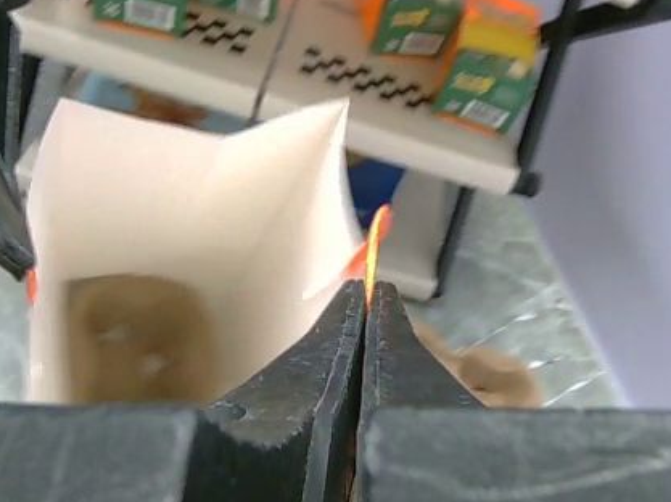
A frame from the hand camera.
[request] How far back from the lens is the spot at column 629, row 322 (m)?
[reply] 0.722
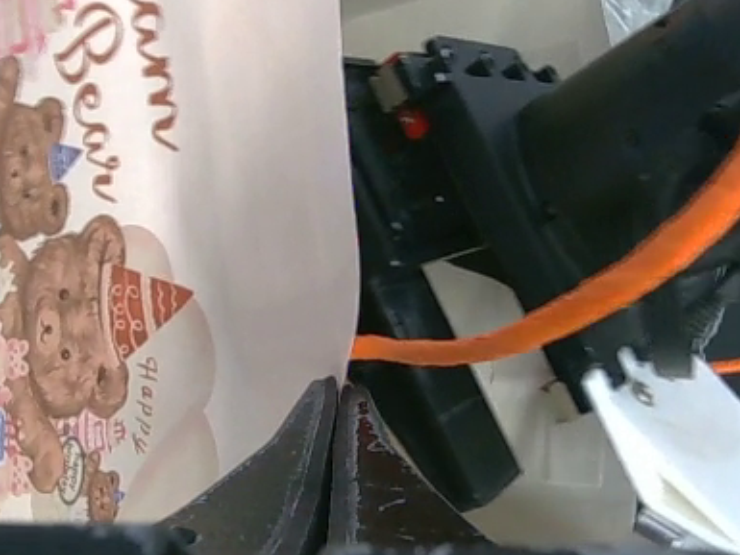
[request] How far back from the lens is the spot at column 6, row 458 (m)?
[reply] 0.206
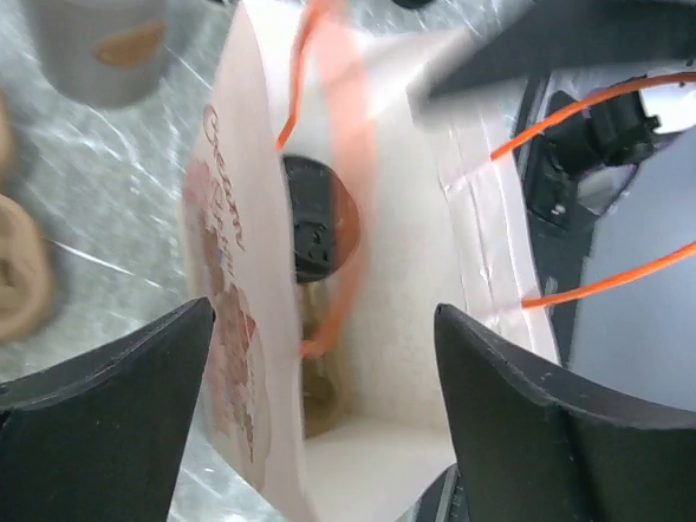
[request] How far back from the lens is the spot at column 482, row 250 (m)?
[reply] 0.237
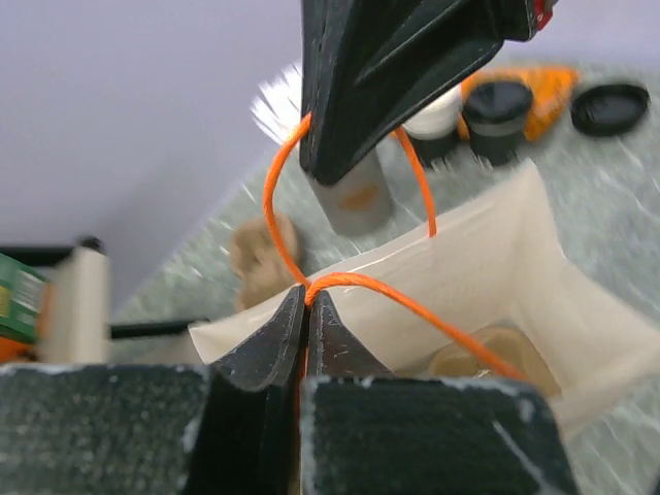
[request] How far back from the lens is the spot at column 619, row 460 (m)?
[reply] 0.371
